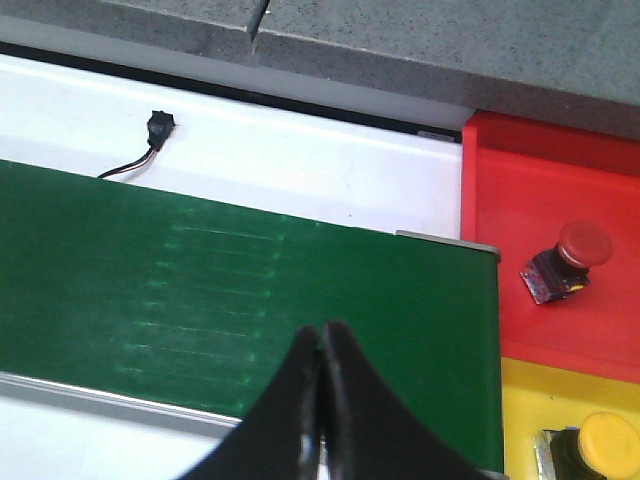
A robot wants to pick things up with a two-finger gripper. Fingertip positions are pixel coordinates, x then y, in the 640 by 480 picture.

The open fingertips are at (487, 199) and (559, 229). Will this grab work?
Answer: No

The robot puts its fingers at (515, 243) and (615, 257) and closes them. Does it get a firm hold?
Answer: Yes

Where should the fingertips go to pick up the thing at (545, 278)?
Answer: [[535, 235], [599, 288]]

